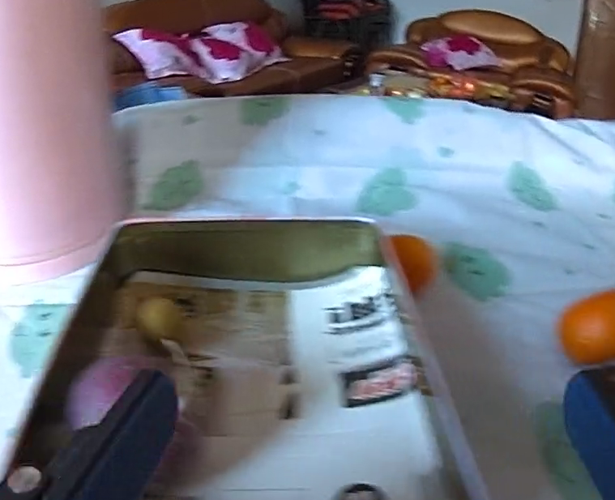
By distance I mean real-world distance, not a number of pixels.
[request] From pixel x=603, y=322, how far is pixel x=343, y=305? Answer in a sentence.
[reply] The actual distance between pixel x=603, y=322 and pixel x=343, y=305 is close to 14 centimeters.
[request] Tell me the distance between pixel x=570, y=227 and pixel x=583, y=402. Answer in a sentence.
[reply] A straight line from pixel x=570, y=227 to pixel x=583, y=402 would be 33 centimeters long.
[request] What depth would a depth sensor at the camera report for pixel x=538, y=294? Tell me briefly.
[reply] Along the camera's viewing axis, pixel x=538, y=294 is 29 centimeters out.
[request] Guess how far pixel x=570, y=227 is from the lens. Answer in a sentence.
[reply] Relative to the camera, pixel x=570, y=227 sits at a depth of 38 centimeters.
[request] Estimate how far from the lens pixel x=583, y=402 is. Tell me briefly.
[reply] Pixel x=583, y=402 appears at a camera distance of 9 centimeters.
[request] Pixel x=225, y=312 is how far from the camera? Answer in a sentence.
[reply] Relative to the camera, pixel x=225, y=312 sits at a depth of 27 centimeters.
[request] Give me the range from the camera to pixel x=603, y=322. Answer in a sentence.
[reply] The estimated depth of pixel x=603, y=322 from the camera is 22 centimeters.
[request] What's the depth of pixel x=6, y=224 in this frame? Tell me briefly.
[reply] From the lens, pixel x=6, y=224 is about 28 centimeters away.
